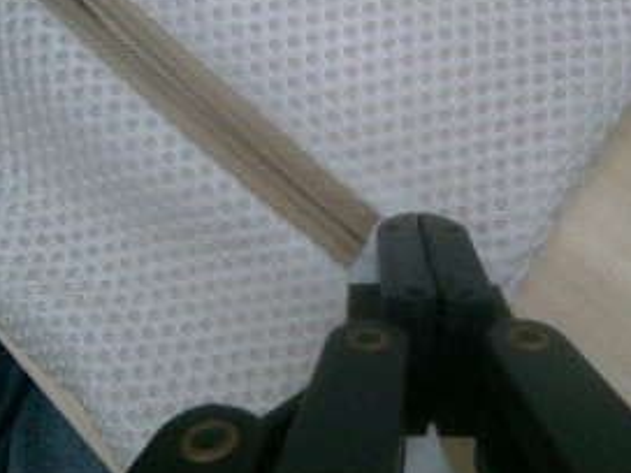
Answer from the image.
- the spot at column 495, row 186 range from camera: 0.091 m
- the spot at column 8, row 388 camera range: 0.222 m
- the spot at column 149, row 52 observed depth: 0.125 m
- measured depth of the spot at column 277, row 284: 0.096 m
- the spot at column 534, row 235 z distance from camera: 0.093 m
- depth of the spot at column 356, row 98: 0.099 m
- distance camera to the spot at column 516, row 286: 0.094 m
